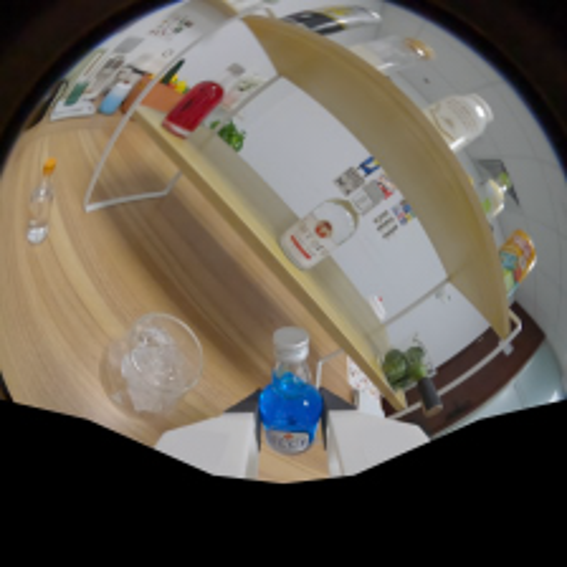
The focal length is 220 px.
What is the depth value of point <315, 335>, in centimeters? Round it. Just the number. 52
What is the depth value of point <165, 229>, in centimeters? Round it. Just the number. 32
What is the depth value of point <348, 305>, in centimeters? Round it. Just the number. 26
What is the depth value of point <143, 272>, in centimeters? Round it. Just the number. 24
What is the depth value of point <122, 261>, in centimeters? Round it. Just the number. 22
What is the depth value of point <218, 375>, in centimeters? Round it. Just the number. 25
